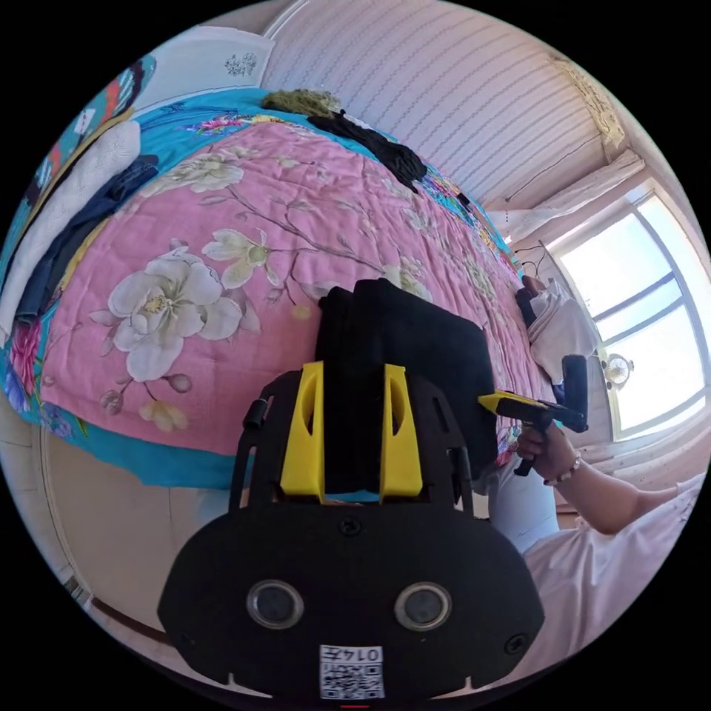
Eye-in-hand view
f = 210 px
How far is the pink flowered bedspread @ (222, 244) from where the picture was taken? approx. 21.3 cm
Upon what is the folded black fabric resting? The folded black fabric is resting on the pink floral bedding.
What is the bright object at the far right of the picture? It is a window with daylight coming through it.
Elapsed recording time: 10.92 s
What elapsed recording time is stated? 10.92 s
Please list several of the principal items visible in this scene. Bed, floral bedding, garments, window, grippers, curtain
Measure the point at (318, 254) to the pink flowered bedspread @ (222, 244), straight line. approx. 14.2 cm
